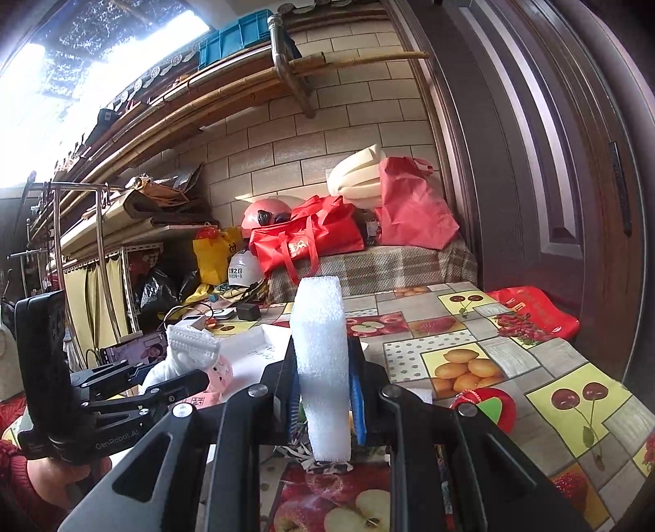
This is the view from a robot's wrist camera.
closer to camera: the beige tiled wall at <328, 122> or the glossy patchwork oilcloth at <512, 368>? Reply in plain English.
Between the beige tiled wall at <328, 122> and the glossy patchwork oilcloth at <512, 368>, the one that comes first in depth is the glossy patchwork oilcloth.
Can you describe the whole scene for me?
A black gripper holds a white, foam-like block over a table with a fruit-patterned covering. Behind it, red bags and other items sit on a plaid-covered surface against a tiled wall. A dark panelled door is on the right, and a cluttered metal rack and shelf are on the left.
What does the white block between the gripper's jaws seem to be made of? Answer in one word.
Foam
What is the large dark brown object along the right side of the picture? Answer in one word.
Door
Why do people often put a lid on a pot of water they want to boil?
To heat it faster
